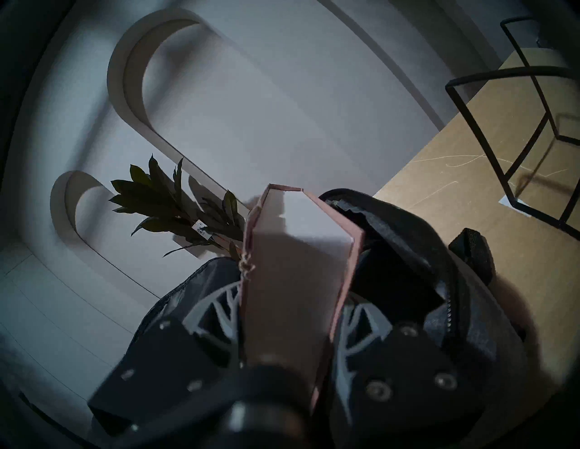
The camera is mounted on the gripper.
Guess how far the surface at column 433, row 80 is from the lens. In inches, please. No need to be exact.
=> 52
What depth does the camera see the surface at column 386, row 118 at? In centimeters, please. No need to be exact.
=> 126
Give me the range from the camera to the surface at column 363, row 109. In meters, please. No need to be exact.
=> 1.24
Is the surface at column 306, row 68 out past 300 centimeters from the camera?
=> No
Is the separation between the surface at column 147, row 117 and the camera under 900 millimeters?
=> No
